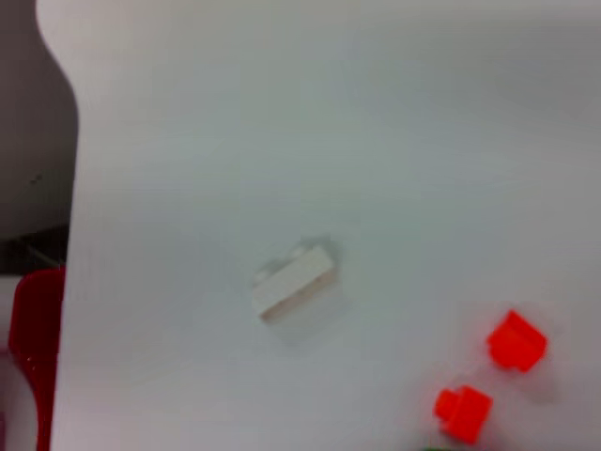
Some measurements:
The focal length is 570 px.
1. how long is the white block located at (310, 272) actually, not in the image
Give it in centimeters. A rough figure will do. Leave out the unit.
3
